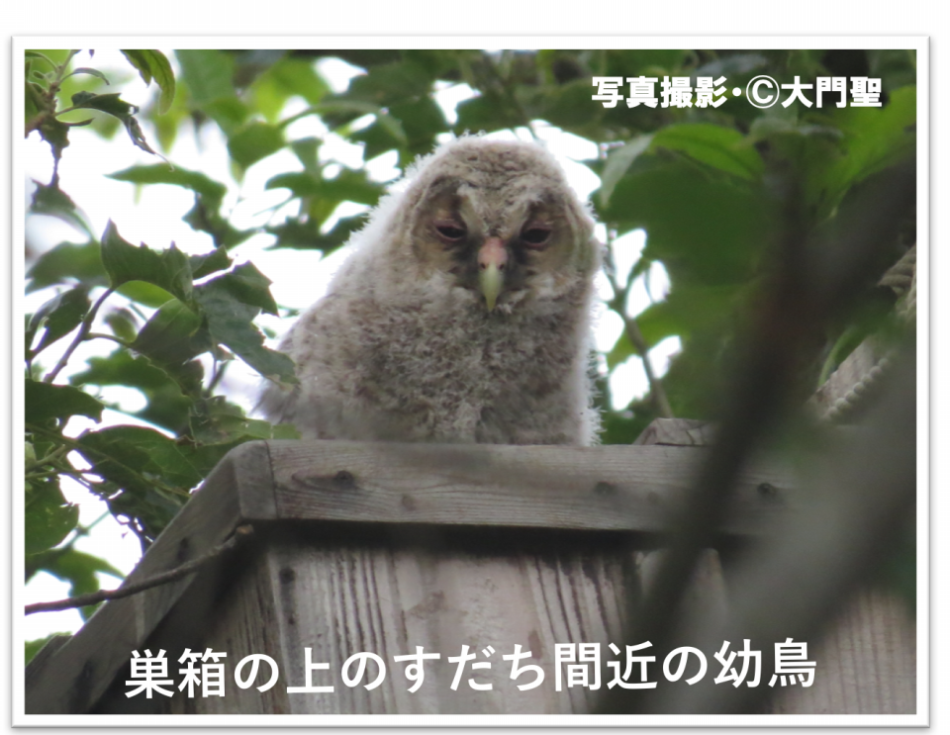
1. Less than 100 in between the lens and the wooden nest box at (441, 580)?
yes
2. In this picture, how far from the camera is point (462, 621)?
Its depth is about 133.1 cm.
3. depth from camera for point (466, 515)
Estimated at 133.6 cm.
